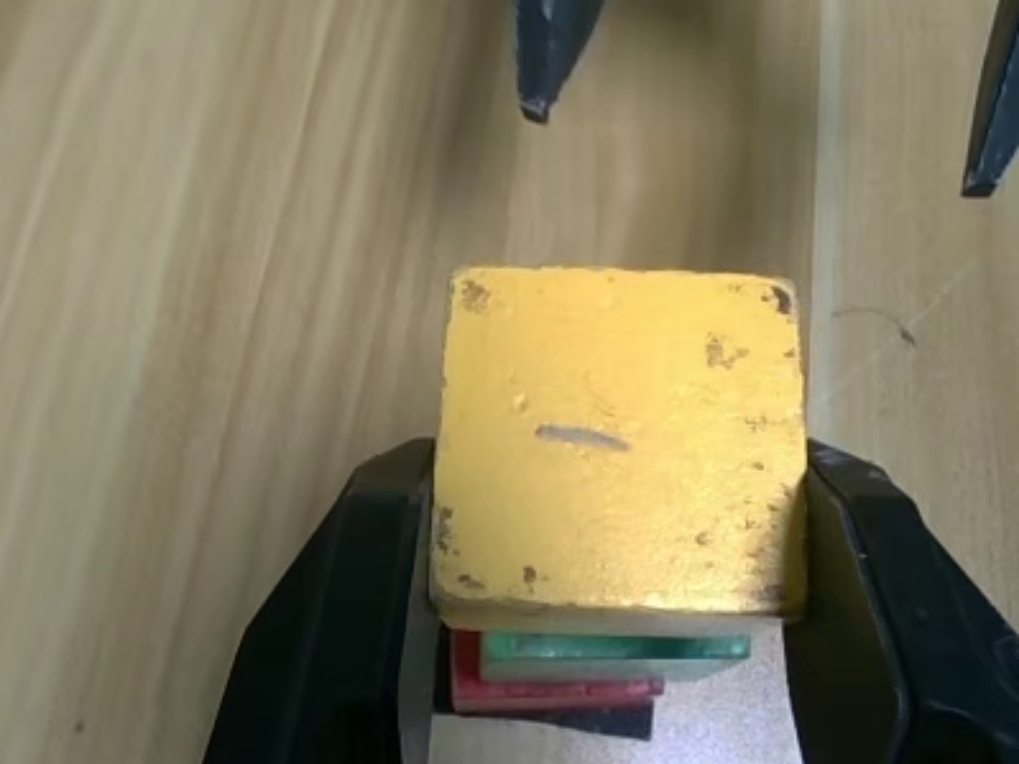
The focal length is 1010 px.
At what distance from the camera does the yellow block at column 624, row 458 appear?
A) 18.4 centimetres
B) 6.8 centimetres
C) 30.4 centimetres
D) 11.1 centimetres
D) 11.1 centimetres

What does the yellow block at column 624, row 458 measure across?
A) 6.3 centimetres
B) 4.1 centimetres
B) 4.1 centimetres

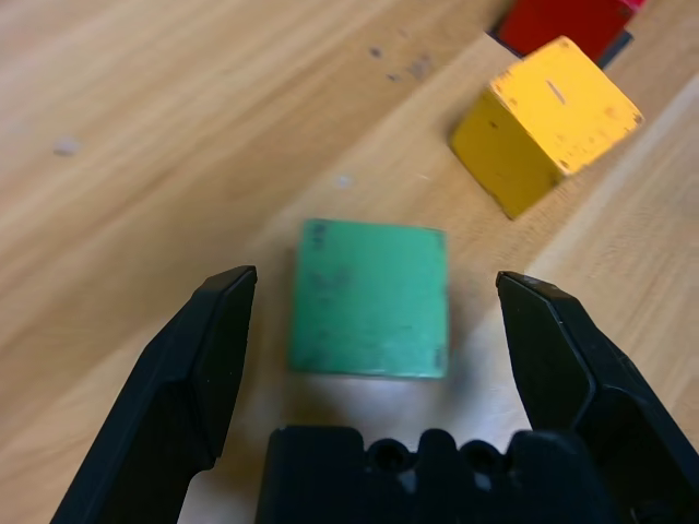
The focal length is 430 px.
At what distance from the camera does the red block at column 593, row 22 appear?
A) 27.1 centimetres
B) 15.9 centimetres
B) 15.9 centimetres

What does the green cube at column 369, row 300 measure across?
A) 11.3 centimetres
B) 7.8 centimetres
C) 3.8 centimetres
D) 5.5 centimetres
C) 3.8 centimetres

